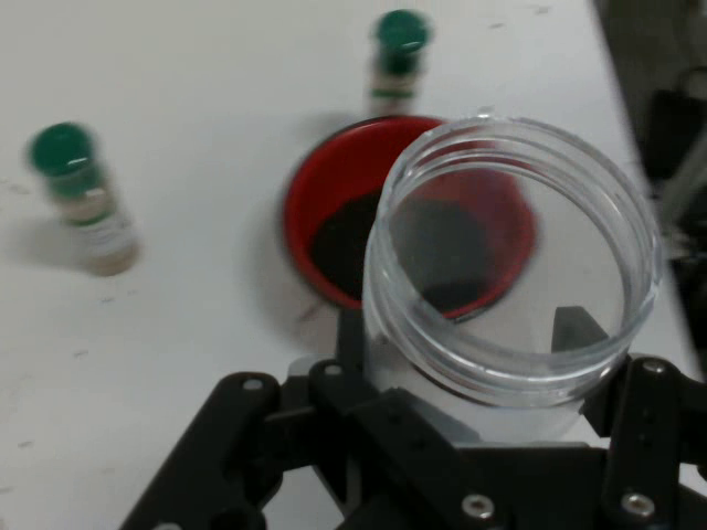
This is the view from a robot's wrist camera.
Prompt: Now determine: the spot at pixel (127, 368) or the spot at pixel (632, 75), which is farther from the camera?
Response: The spot at pixel (632, 75).

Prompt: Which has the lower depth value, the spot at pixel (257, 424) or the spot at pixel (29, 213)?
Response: The spot at pixel (257, 424).

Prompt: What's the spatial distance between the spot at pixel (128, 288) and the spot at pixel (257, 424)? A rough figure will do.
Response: Approximately 32 cm.

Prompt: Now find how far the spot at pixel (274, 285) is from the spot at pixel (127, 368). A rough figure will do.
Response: Approximately 10 cm.

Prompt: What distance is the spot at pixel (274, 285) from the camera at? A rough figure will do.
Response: Approximately 43 cm.

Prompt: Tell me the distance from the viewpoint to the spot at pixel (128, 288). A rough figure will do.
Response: Approximately 43 cm.

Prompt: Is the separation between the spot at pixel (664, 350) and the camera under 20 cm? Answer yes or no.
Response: No.

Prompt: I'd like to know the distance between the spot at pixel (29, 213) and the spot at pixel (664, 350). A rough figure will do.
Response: Approximately 42 cm.

